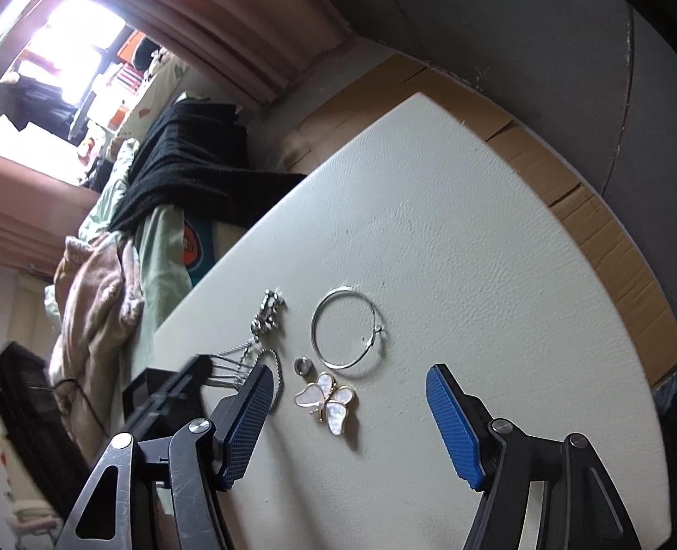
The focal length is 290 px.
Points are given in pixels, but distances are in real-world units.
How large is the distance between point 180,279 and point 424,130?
47.0cm

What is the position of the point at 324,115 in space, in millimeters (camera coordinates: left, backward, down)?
(61, -1017, -642)

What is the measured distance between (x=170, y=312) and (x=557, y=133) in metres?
0.85

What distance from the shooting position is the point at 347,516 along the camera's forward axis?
12.8 centimetres

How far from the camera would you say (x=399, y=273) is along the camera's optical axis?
161mm

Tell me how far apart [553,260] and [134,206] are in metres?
0.75

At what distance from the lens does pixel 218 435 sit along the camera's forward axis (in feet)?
0.23

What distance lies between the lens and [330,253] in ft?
0.64

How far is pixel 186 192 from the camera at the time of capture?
58.5 centimetres

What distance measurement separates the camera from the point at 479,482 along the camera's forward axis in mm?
55

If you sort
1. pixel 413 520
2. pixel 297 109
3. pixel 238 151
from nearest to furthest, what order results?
pixel 413 520, pixel 238 151, pixel 297 109

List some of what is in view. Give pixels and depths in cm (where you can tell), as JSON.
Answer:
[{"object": "hoop", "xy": [346, 329]}, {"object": "ring", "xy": [304, 366]}, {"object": "pendant", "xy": [270, 314], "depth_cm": 21.2}, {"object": "brooch", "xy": [328, 401], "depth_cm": 16.1}]

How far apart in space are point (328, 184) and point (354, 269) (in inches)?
3.08

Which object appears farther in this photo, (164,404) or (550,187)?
(550,187)

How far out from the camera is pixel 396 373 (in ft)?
0.47

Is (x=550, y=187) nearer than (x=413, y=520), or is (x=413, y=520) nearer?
(x=413, y=520)

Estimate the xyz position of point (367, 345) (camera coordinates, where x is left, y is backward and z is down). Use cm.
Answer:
(-1.6, -15.9, 4.0)

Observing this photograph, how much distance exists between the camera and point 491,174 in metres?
0.14
